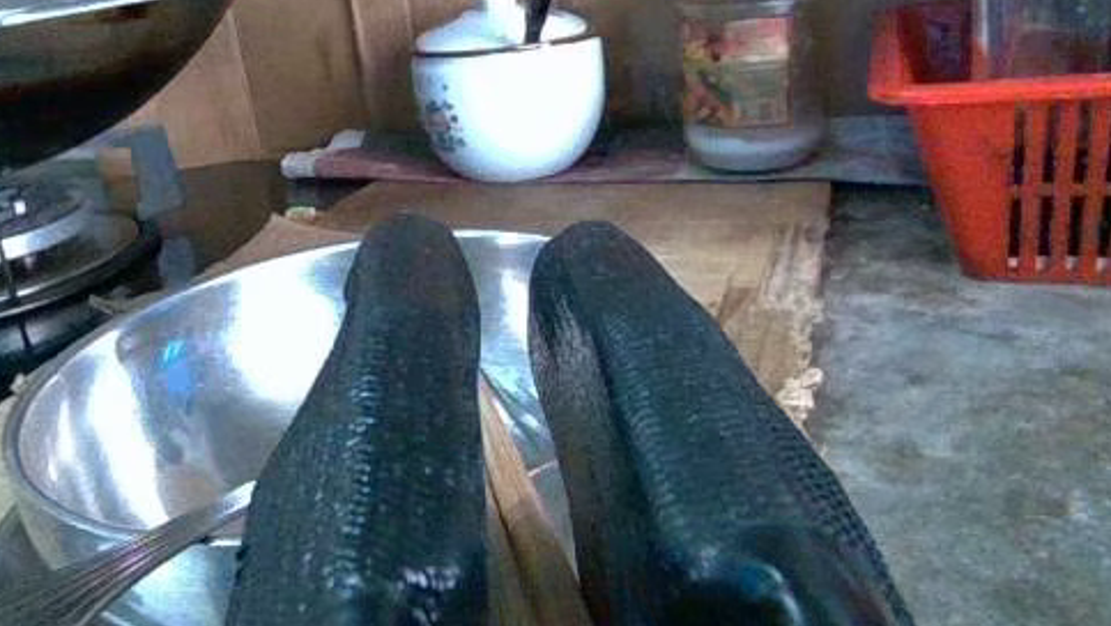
What's the camera's distance to the bowl located at (509, 113) (inches)? Leave out the unit.
20.8
Can the hand, opened 2 inches, get around the bowl located at (509, 113)?
No
